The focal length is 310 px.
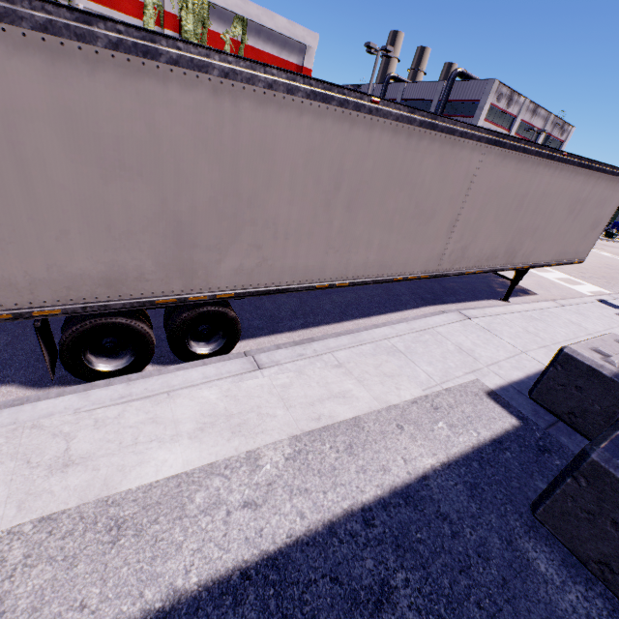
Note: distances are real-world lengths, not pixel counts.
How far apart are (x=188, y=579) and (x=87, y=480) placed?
1.22m

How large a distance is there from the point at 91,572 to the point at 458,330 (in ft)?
21.3

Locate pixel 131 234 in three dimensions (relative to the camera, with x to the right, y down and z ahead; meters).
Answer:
(-2.04, -0.86, 3.53)

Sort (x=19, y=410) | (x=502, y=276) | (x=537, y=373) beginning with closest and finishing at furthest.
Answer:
(x=19, y=410) → (x=537, y=373) → (x=502, y=276)

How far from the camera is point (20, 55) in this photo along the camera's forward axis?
8.21 ft

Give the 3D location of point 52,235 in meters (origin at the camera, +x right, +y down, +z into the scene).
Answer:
(-2.65, -0.76, 3.19)

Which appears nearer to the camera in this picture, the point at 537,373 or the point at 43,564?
the point at 43,564

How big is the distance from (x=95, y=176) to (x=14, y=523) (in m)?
3.02

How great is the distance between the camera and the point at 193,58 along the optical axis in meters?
3.02

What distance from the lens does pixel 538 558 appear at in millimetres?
2762

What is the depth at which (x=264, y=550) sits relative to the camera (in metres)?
2.36

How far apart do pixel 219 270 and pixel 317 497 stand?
2.99 m

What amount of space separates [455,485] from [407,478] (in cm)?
53

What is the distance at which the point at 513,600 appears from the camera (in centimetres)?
243

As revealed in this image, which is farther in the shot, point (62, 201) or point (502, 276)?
point (502, 276)

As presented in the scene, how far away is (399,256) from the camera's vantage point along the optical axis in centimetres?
593

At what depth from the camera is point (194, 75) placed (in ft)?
10.2

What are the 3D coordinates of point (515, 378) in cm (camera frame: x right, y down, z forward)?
(354, 119, 531)

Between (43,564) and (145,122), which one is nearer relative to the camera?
(43,564)

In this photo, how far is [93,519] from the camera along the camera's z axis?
2.31 metres

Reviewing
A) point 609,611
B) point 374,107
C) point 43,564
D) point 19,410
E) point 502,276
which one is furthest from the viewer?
point 502,276

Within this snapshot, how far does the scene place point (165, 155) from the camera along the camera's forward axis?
3312 millimetres

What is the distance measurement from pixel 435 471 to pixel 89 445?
3468 mm
